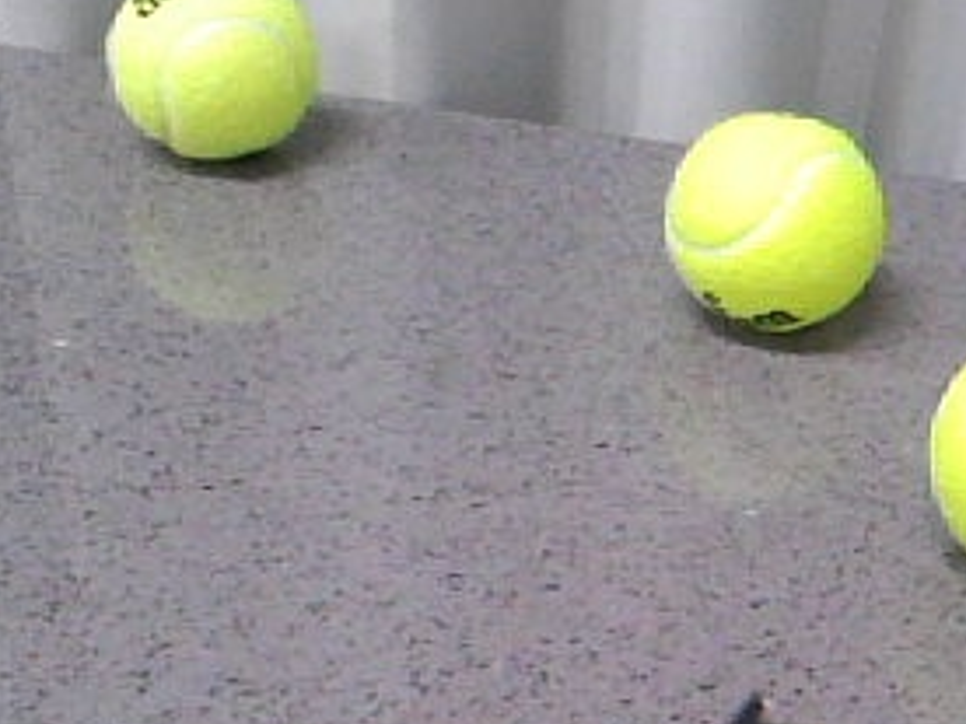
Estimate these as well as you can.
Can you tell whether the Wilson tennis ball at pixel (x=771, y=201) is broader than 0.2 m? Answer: no
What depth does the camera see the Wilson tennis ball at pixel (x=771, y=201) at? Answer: approx. 0.504 m
